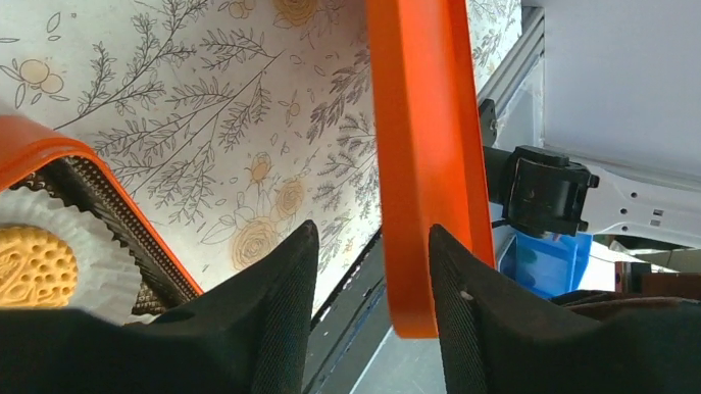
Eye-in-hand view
Which side of the image centre has room free of the white paper liner at (19,207), right or left?
Right.
With the camera held level facing south, which way from centre lies the white paper liner at (19,207), east or west?
East.
Plotting raw top-origin pixel (x, y) centers on a standard y-up chart, which point sits nearer the chart's bottom, the white paper liner at (19,207) or the round orange cookie at (10,268)?
The white paper liner.
Sweeping your gaze up the frame from its lower edge, which would you notice first, the round orange cookie at (10,268) or the white paper liner at (19,207)?
The round orange cookie.
To tow the round orange cookie at (10,268) further from the centre of the photo, which side of it should the rope be tied to, left or right?
Left.
